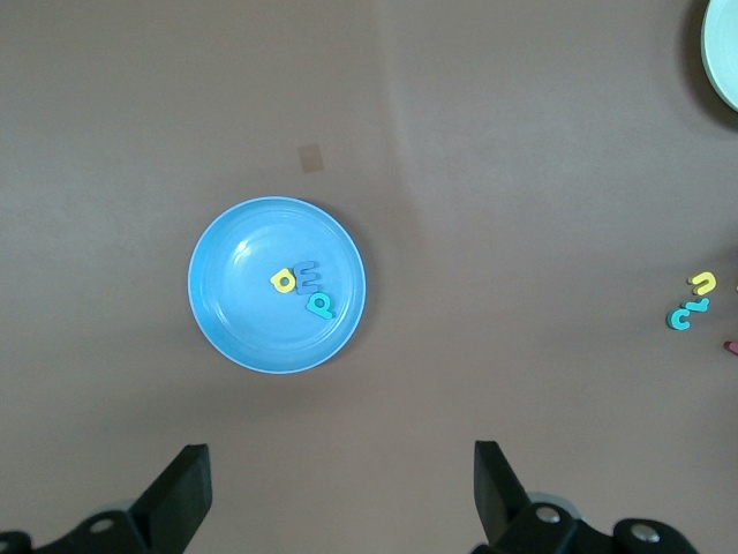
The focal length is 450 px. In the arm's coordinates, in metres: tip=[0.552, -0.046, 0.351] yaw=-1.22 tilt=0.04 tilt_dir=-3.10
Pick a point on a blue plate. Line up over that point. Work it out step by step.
Blue plate: at (262, 328)
Where the gripper would land: (368, 295)
Error right in the picture ≈ -0.124 m
Error up in the picture ≈ -0.036 m
Picture right, in the arm's axes = (cos(yaw), sin(yaw)) = (cos(-1.22), sin(-1.22)) = (0.344, -0.939)
Picture up, in the arm's axes = (-sin(yaw), cos(yaw)) = (0.939, 0.344)
Move = error right · picture right + error up · picture up = -0.124 · (0.344, -0.939) + (-0.036) · (0.939, 0.344) = (-0.076, 0.104) m
New position = tip + move = (0.552, -0.046) + (-0.076, 0.104) = (0.476, 0.058) m
Distance to move = √((-0.076)² + 0.104²) = 0.129 m
Lined up before moving (within 0.02 m)? 0.129 ≥ 0.02, so no
